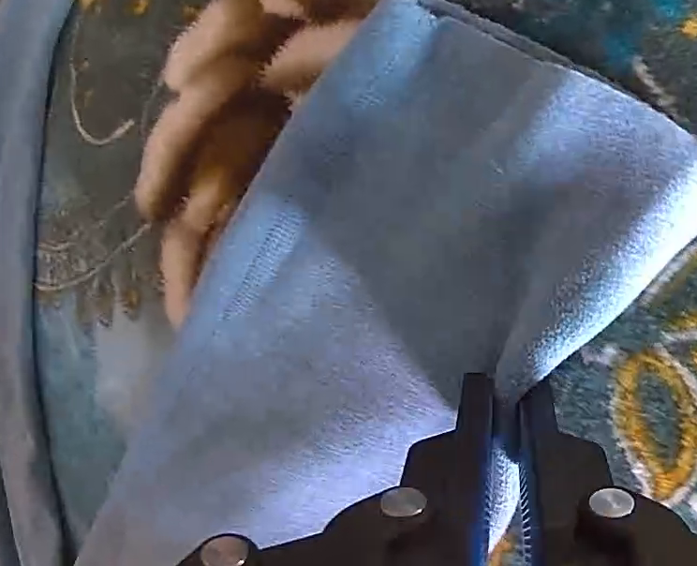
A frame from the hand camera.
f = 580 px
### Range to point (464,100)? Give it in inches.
4.8 in.

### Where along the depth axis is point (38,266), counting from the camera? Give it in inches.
11.6 in.

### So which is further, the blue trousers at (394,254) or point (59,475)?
Point (59,475).

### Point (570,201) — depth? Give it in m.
0.107 m.

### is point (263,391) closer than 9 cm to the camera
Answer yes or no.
No.

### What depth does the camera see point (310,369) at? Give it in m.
0.153 m.

